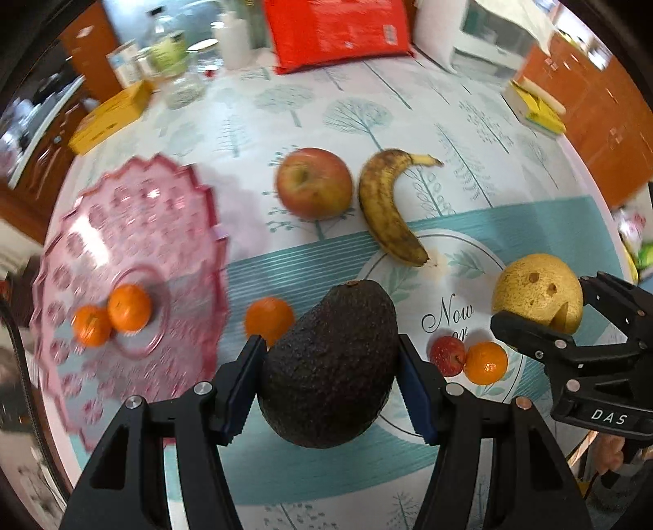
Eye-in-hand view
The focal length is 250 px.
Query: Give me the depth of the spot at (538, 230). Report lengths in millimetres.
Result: Around 243 millimetres.
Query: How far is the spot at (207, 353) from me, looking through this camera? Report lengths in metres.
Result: It's 0.133 metres away.
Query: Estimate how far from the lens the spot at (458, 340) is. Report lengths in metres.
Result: It's about 0.184 metres away.
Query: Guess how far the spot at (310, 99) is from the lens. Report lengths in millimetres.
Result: Looks like 294 millimetres.
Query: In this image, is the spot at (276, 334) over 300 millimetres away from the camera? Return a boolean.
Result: false
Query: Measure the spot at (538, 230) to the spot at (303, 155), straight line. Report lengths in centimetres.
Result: approx 31.0 centimetres
